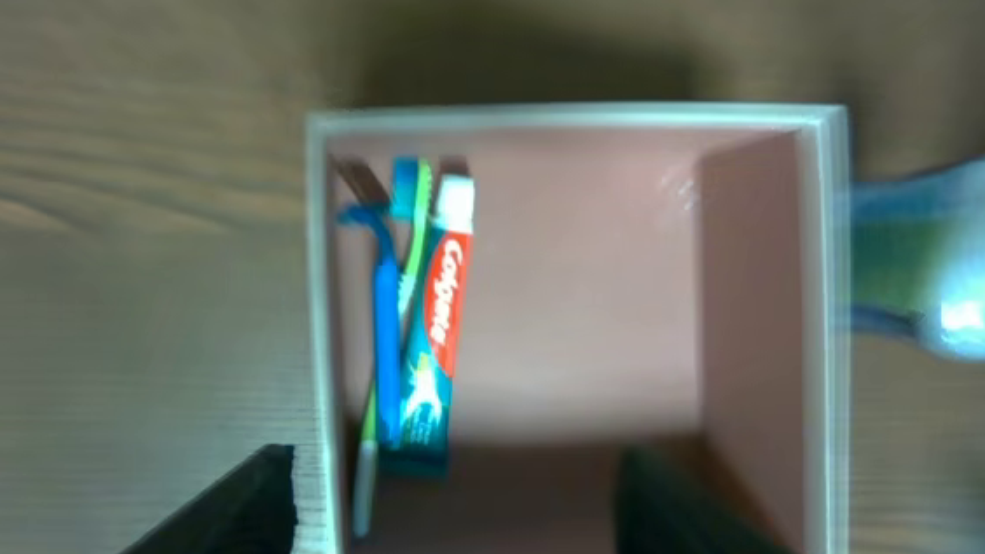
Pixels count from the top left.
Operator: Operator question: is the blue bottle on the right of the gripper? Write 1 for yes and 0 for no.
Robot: 1
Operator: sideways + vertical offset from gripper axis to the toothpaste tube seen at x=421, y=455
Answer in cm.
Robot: 0.9 centimetres to the left, then 12.8 centimetres down.
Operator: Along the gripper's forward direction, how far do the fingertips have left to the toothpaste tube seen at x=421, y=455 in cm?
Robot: Approx. 13.7 centimetres.
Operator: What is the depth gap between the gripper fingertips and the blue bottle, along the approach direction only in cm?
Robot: Approx. 13.7 centimetres.
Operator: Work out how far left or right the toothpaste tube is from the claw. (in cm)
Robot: 0.9 centimetres to the left.
